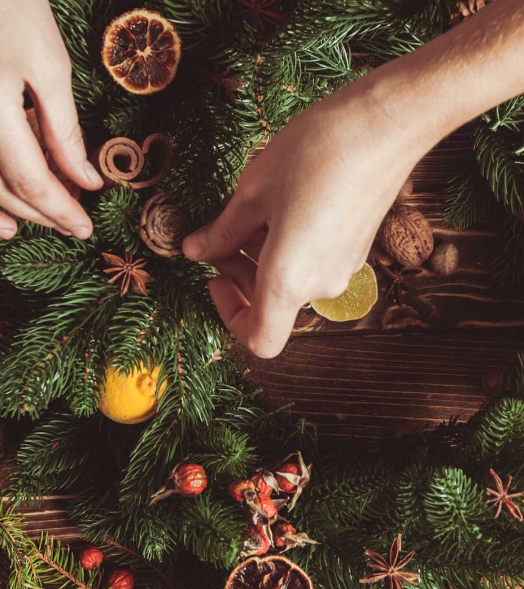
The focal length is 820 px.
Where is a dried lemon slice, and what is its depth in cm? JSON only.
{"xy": [351, 298], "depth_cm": 64.8}
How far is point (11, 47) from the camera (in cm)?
46.8
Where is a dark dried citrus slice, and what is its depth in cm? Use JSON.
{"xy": [141, 51], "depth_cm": 49.6}
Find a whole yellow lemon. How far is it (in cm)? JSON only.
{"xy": [131, 395], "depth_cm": 53.0}
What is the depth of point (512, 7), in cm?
44.3
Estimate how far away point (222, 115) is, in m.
0.523
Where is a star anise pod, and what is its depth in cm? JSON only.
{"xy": [127, 272], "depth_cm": 51.8}
